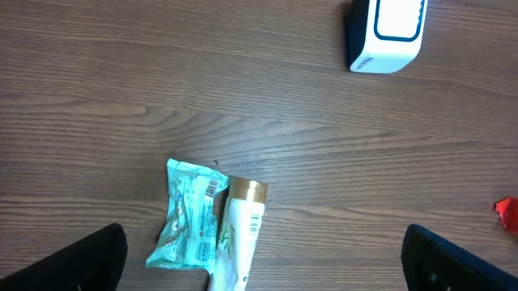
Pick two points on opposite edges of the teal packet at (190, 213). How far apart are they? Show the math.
Physical size ≈ 12.4 cm
Opposite edges: (179, 268), (201, 165)
Size in pixels = sqrt((201 - 179)^2 + (268 - 165)^2) = 105 px
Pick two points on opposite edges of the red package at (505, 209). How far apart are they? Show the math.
Physical size ≈ 5.1 cm
Opposite edges: (505, 198), (505, 229)
Size in pixels = 229 - 198 = 31 px
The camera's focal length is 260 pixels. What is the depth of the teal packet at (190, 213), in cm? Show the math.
Distance from the camera = focal length * physical size / size in pixels = 260 * 12.4 / 105 = 30.7 cm
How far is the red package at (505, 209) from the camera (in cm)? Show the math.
Distance from the camera = focal length * physical size / size in pixels = 260 * 5.1 / 31 = 42.8 cm
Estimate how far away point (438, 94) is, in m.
0.442
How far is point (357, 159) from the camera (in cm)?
39.7
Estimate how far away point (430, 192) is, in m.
0.416
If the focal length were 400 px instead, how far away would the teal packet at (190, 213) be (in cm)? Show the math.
Distance from the camera = focal length * physical size / size in pixels = 400 * 12.4 / 105 = 47.2 cm
